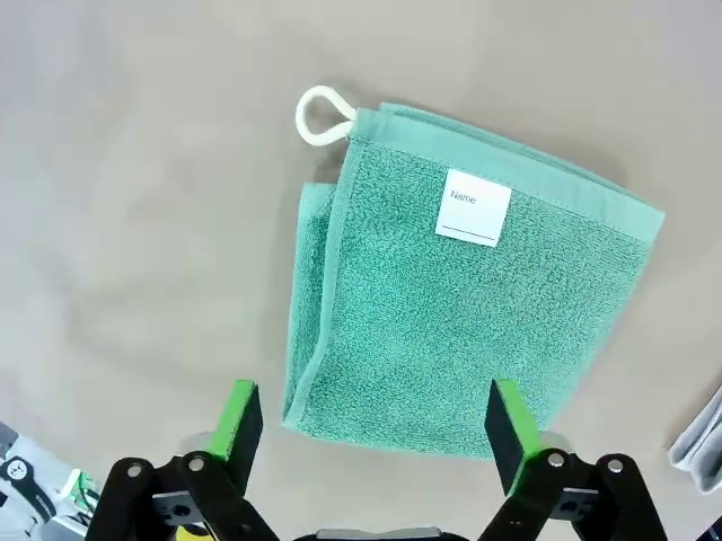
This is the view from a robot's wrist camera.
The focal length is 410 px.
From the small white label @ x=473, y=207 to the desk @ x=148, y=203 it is 185 millimetres.
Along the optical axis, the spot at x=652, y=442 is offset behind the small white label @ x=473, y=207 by 84 millimetres.
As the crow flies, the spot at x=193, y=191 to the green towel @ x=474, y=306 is 167 millimetres.
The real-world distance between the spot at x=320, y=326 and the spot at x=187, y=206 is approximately 104 millimetres.
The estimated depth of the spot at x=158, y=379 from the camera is 276 millimetres.
